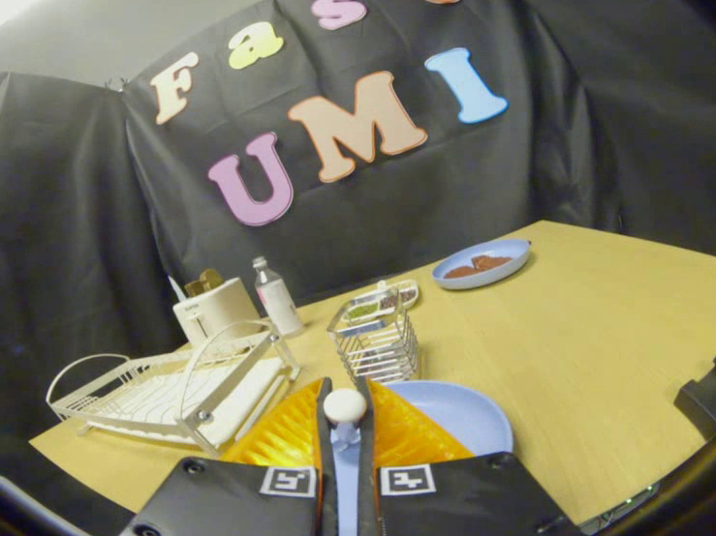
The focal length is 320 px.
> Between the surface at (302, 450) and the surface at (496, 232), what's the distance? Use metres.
Measured in 3D, the distance from the surface at (302, 450) to the surface at (496, 232) is 0.899 metres.
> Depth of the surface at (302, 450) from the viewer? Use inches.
The camera is separated from the surface at (302, 450) by 3.3 inches.
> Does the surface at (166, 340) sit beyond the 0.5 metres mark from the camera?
Yes
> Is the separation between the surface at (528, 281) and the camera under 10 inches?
No
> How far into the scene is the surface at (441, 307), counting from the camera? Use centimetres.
In camera coordinates, the surface at (441, 307) has a depth of 50.9 centimetres.
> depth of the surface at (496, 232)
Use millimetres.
The surface at (496, 232) sits 858 millimetres from the camera.
